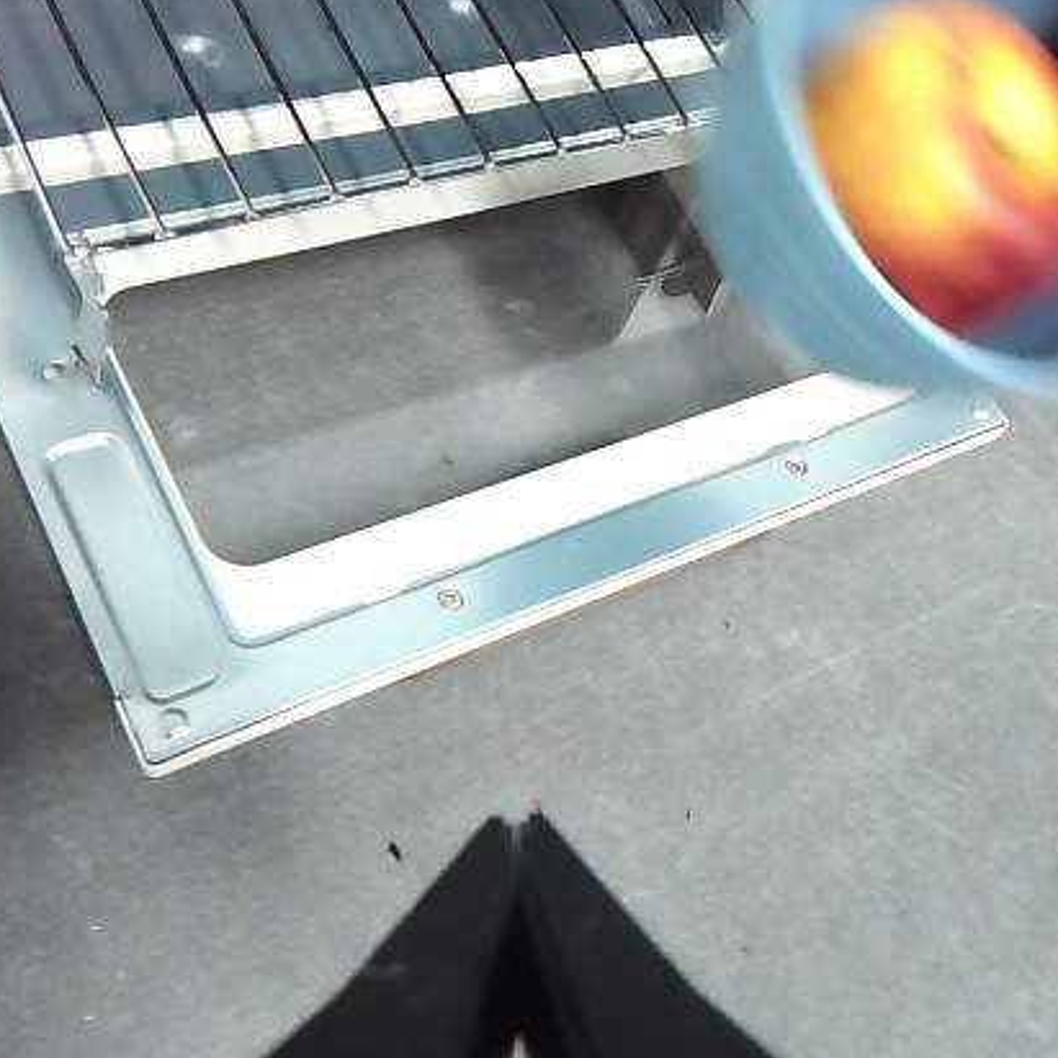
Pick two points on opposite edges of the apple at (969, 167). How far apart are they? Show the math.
Real span ≈ 7.0 cm
Endpoints: (875, 14), (1047, 292)
Span in pixels = sqrt((1047 - 875)^2 + (292 - 14)^2) = 327 px
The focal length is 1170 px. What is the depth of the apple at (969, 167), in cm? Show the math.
Depth = focal length * real span / span in pixels = 1170 * 7.0 / 327 = 25.0 cm
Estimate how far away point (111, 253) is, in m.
0.307
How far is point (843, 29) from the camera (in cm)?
25.4
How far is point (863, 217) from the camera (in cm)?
25.2
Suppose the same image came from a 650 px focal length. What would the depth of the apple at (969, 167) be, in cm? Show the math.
Depth = focal length * real span / span in pixels = 650 * 7.0 / 327 = 13.9 cm
